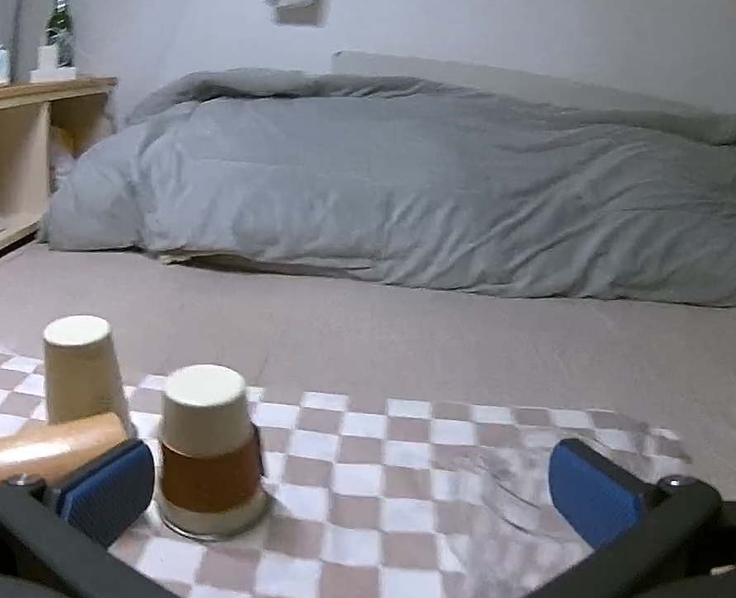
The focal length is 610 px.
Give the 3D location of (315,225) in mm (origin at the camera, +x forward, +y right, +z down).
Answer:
(1097, -94, -133)

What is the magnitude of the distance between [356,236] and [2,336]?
2.055 feet

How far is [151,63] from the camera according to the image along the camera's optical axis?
139.0 cm

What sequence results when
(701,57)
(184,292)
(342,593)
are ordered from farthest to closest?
1. (701,57)
2. (184,292)
3. (342,593)

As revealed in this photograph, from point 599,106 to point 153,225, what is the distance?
1.056m

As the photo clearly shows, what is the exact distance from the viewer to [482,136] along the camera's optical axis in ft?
4.112

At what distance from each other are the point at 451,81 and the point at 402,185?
408 mm

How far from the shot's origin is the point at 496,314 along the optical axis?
3.343ft

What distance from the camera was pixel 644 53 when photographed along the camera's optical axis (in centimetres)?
134.3

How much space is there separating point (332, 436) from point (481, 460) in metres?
0.129

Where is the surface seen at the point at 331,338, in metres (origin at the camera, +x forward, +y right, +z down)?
(0.894, -0.053, 0.058)

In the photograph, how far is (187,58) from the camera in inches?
54.59

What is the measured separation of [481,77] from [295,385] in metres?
0.950

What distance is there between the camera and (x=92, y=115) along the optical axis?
1419mm

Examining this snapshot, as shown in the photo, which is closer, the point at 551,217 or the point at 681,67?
the point at 551,217

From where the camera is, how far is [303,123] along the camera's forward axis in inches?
48.02

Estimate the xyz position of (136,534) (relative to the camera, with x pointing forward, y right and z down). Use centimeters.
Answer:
(38.0, -15.9, 16.3)

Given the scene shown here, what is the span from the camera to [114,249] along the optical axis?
112.2 cm

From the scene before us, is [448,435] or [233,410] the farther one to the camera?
[448,435]

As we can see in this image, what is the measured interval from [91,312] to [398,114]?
0.759 m

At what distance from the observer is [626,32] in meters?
1.329

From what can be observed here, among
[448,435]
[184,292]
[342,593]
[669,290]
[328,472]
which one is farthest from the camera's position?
[669,290]

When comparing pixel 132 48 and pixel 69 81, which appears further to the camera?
pixel 132 48
